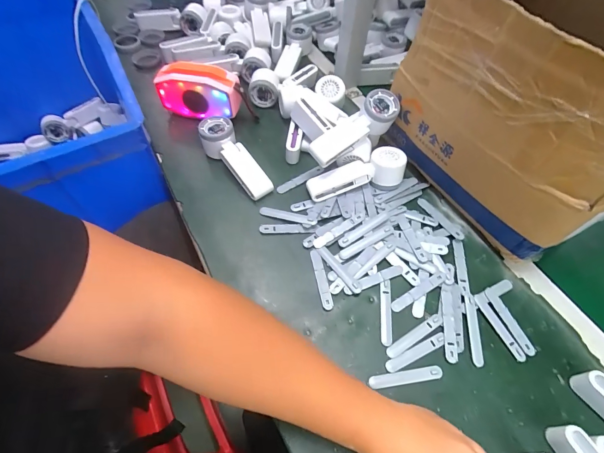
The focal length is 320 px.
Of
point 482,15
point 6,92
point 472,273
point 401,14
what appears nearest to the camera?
point 482,15

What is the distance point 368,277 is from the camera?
0.470m

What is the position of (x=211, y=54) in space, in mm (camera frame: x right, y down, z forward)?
(-188, -355, 666)

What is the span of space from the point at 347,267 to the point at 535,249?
262mm

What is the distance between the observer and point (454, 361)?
1.371ft

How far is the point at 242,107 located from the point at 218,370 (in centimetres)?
49.8

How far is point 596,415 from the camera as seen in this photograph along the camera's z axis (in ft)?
1.294

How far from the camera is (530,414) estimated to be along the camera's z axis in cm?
39.3

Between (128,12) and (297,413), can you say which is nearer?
(297,413)

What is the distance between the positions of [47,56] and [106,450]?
85.5 centimetres

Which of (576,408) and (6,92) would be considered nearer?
(576,408)

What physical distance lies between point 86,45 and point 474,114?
0.781 metres

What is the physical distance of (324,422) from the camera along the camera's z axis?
29.2 centimetres

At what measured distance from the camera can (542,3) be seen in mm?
558

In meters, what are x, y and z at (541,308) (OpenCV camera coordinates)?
(0.338, 0.115, 0.455)

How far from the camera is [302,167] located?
58.1 centimetres

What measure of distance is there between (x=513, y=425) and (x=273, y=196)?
1.469ft

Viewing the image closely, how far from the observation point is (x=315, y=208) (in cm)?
52.9

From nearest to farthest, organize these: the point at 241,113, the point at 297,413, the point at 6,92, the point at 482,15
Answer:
1. the point at 297,413
2. the point at 482,15
3. the point at 241,113
4. the point at 6,92

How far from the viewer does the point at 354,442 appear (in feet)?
0.987

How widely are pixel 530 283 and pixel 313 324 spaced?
1.073 ft

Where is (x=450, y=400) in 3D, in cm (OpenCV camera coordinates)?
(18.3, 21.5, 40.0)

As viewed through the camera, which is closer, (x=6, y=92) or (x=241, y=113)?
(x=241, y=113)
